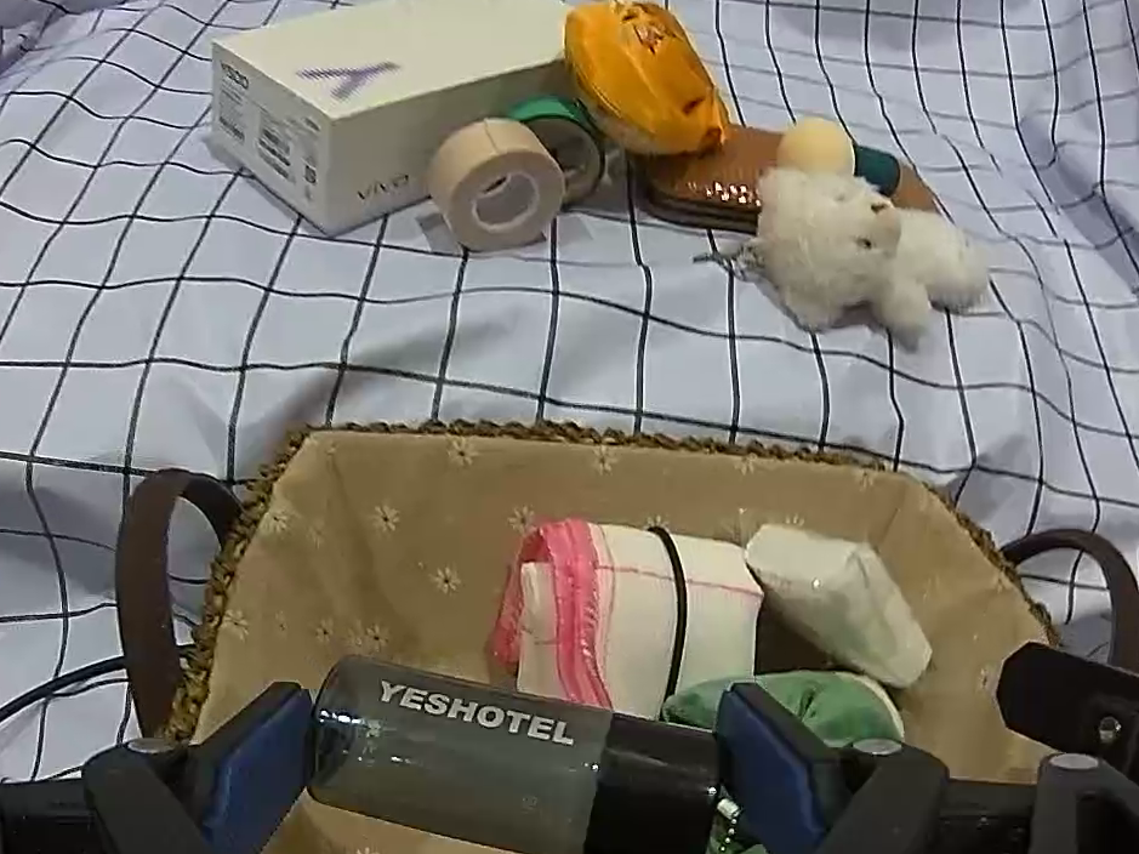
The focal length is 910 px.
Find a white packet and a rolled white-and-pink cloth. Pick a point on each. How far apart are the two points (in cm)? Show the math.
White packet: at (839, 597), depth ≈ 26.4 cm
Rolled white-and-pink cloth: at (636, 609), depth ≈ 26.7 cm
Gap in the image plane ≈ 6.3 cm
Depth gap = 26.7 − 26.4 = 0.3 cm
Straight-line distance = √(gap in the image plane² + depth gap²) = √(6.3² + 0.3²) = 6.3 cm
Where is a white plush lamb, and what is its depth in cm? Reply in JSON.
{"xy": [859, 252], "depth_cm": 31.3}
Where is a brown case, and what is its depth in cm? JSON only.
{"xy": [713, 184], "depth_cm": 36.9}
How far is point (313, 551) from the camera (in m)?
0.270
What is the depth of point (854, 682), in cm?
25.6
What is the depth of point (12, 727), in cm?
27.6
